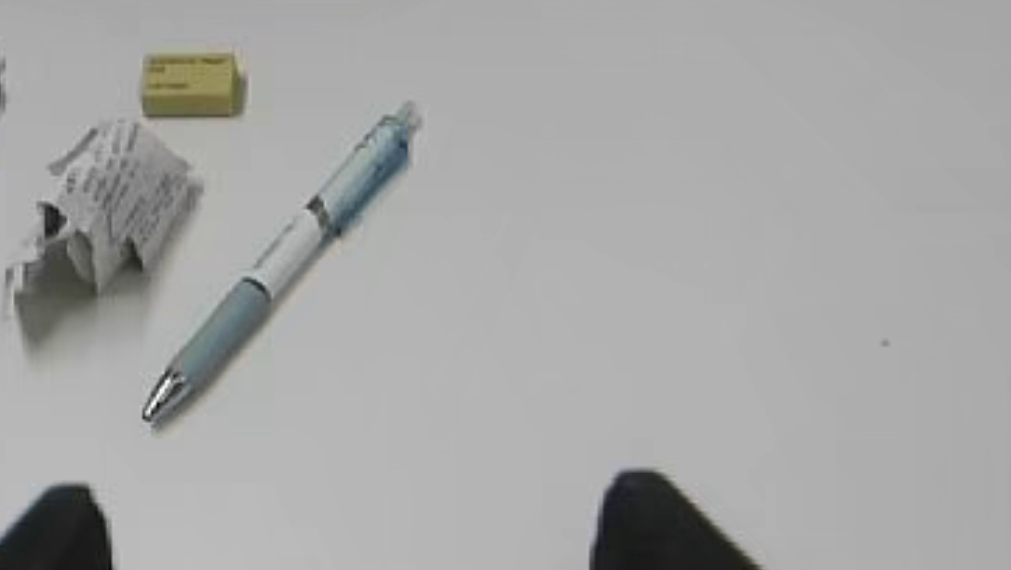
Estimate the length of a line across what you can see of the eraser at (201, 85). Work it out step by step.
Real span ≈ 3.4 cm
Edges: (143, 85), (244, 85)
Apparent span = 244 − 143 = 101 px
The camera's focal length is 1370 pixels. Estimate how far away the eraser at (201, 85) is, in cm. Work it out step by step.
Depth = focal length × real span ÷ apparent span = 1370 × 3.4 ÷ 101 = 46.1 cm
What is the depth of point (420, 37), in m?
0.490
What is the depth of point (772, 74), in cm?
47.0
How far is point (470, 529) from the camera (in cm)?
37.0
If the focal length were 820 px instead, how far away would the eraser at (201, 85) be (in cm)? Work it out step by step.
Depth = focal length × real span ÷ apparent span = 820 × 3.4 ÷ 101 = 27.6 cm
